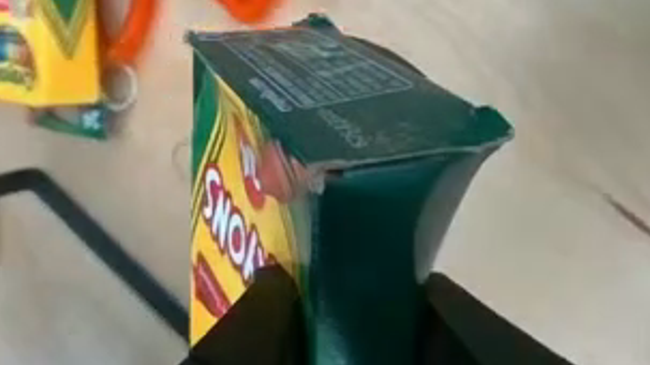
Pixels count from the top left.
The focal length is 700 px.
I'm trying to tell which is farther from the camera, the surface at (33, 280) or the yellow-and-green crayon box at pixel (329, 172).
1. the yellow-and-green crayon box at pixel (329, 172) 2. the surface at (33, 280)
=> 2
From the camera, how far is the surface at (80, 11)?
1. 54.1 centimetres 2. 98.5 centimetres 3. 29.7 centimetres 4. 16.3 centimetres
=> 3
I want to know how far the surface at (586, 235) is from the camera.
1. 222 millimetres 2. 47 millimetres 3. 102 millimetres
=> 1
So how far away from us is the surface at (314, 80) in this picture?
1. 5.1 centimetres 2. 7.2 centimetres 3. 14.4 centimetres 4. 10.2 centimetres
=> 4
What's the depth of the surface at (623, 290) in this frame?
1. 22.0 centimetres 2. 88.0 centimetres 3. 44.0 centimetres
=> 1
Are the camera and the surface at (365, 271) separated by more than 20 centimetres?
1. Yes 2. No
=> 2
